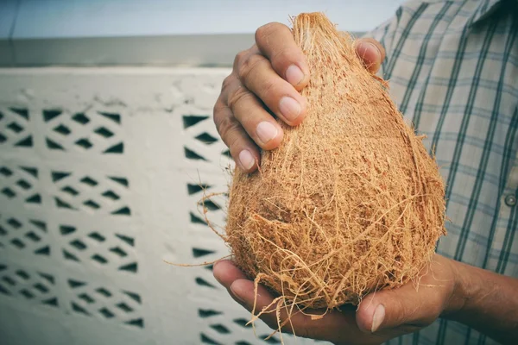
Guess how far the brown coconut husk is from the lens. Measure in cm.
~32.5 cm.
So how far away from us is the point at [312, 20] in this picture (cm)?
~36.5 cm.
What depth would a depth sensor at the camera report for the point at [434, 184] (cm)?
~34.9 cm.
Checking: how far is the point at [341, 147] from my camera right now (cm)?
~33.5 cm.
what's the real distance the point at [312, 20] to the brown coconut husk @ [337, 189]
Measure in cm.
~12.3 cm.
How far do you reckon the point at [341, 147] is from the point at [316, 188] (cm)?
~3.2 cm.
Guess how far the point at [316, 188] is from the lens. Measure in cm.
~32.8 cm.
